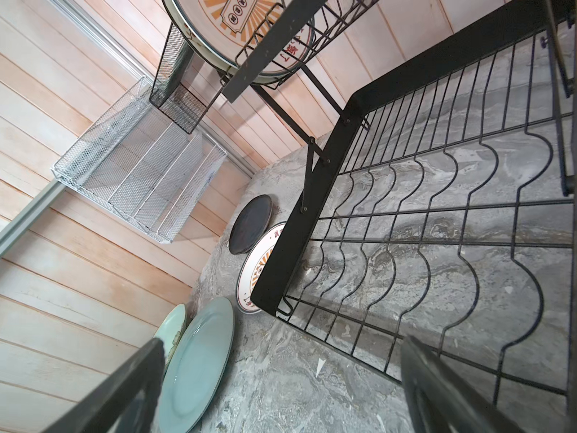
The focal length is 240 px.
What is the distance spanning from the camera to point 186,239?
0.812m

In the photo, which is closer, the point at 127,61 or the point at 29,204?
the point at 29,204

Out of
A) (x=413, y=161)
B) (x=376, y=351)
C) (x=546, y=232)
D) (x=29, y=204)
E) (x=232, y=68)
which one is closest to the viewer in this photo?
(x=546, y=232)

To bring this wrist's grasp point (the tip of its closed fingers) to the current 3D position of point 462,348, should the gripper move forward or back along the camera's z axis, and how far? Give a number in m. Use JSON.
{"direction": "forward", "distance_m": 0.108}

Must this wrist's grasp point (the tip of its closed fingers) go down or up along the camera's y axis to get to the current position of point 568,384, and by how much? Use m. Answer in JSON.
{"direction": "down", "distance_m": 0.048}

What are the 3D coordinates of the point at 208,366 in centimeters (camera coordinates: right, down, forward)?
(-14.7, 25.6, 44.1)

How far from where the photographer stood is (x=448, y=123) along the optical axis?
337mm

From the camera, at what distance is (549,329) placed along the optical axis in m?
0.175

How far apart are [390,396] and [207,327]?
15.65 inches

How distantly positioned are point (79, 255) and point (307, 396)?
0.690 m

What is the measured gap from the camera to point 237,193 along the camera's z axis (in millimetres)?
944

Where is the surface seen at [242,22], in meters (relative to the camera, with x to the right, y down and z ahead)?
(-0.057, -0.222, 0.291)

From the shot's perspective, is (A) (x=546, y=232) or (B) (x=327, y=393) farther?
(B) (x=327, y=393)

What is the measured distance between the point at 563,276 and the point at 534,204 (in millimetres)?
64

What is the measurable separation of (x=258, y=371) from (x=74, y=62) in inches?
35.32

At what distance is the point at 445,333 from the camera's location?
0.216 m

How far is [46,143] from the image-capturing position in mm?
612

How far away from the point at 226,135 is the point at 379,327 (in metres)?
0.788

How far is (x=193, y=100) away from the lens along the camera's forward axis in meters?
0.715

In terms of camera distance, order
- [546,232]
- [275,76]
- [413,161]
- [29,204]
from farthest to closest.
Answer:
1. [29,204]
2. [413,161]
3. [275,76]
4. [546,232]

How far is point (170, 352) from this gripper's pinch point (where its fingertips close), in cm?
3.9

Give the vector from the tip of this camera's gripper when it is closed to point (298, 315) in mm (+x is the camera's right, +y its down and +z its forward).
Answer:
(17, 85, 259)

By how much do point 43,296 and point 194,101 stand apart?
62.0cm

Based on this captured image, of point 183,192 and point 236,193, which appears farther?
point 236,193

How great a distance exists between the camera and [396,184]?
354mm

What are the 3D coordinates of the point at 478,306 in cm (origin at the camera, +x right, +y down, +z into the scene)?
(16.0, 7.1, 21.0)

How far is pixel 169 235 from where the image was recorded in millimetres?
661
